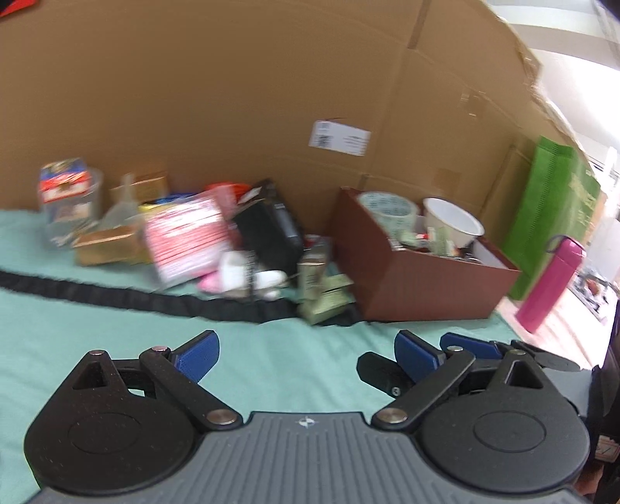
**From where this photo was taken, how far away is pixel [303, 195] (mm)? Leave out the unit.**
409

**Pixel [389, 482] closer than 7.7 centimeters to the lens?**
yep

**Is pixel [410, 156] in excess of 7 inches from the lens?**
yep

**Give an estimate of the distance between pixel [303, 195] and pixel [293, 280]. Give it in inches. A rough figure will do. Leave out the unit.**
5

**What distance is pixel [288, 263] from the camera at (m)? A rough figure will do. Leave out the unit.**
0.32

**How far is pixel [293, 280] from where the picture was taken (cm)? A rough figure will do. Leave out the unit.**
34

